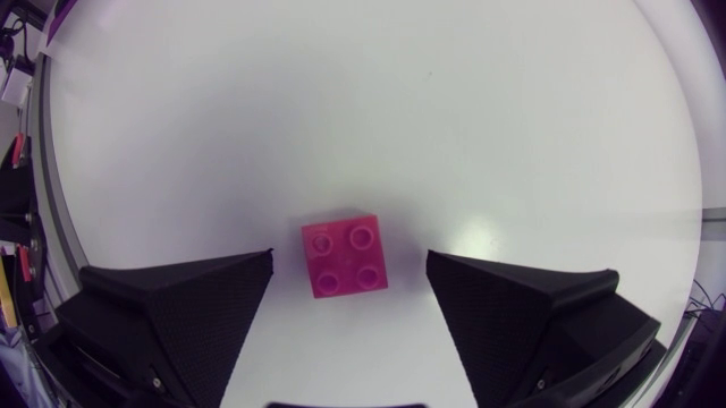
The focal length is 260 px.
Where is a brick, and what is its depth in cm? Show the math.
Pixel: (344, 255)
Opposite edges: (307, 263), (382, 250)
Size in pixels = √((382 − 307)² + (263 − 250)²) = 76 px
Actual size ≈ 3.2 cm
Depth = focal length × actual size / size in pixels = 260 × 3.2 / 76 = 10.9 cm
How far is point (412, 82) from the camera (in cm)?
12.8
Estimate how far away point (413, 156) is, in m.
0.12
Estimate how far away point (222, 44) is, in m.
0.13
